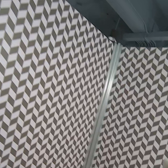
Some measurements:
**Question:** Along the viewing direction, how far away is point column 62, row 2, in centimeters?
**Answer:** Approx. 67.6 cm.

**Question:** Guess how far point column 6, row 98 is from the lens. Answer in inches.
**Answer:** Approx. 21.7 in.

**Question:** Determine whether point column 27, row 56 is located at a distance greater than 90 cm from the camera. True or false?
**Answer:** False.

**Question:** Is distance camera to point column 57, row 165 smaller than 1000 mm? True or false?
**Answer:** True.

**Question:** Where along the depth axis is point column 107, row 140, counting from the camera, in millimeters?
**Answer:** Approx. 859 mm.

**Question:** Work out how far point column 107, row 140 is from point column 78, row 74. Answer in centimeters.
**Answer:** Approx. 32.7 cm.

